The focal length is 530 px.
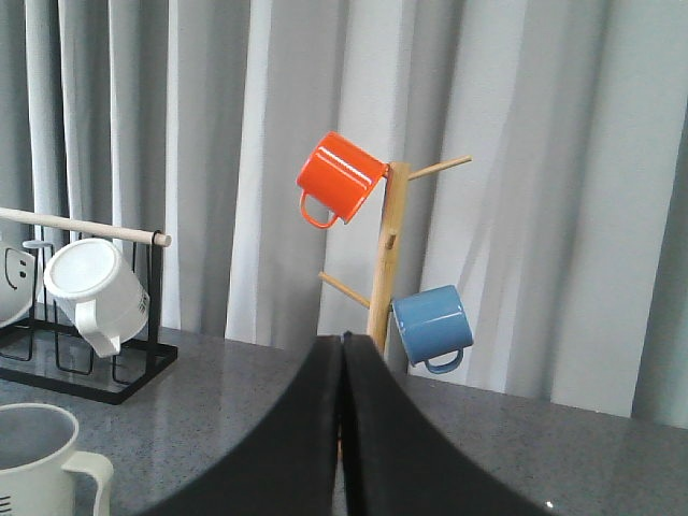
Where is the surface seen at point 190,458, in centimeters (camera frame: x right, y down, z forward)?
(-14.0, 20.0, 50.1)

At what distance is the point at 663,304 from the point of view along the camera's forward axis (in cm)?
64.2

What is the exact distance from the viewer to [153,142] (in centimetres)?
78.3

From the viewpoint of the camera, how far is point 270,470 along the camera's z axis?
0.212 feet

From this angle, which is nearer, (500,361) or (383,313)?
(383,313)

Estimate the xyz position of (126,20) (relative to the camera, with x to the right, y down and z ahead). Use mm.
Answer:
(-292, -307, 730)

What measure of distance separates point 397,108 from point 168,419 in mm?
447

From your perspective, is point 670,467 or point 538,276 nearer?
point 670,467

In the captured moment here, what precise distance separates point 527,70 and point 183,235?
50.3cm

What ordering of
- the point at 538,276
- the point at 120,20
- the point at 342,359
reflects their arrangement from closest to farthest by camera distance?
1. the point at 342,359
2. the point at 538,276
3. the point at 120,20

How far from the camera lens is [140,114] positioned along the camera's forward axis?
2.541 feet

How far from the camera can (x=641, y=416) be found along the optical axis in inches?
26.60

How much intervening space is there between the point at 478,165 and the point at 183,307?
1.536 feet

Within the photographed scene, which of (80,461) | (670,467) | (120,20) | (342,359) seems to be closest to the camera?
(342,359)

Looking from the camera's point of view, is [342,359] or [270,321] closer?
[342,359]

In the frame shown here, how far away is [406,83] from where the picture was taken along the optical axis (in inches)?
25.92

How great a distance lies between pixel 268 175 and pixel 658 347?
535mm

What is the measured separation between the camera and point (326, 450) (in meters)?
0.070

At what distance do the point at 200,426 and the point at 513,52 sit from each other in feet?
1.753

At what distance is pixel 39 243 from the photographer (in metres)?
0.620

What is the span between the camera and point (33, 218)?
2.107 feet

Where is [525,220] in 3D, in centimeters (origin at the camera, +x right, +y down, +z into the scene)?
(22.6, -3.0, 64.9)

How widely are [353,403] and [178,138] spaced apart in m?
0.706
